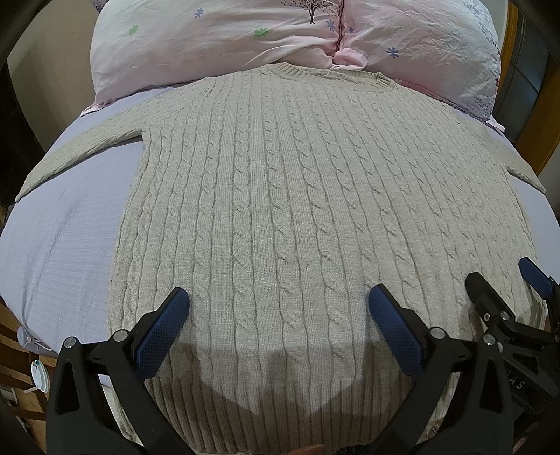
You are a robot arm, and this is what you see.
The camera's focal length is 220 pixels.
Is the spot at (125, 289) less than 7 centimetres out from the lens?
Nope.
